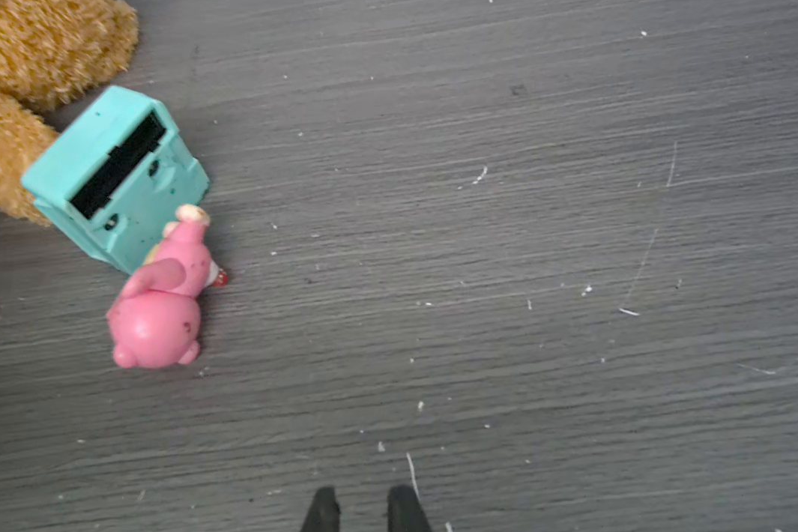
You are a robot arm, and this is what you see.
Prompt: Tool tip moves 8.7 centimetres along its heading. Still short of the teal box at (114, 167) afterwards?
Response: yes

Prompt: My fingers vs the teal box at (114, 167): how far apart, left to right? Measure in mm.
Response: That's 106 millimetres to the left.

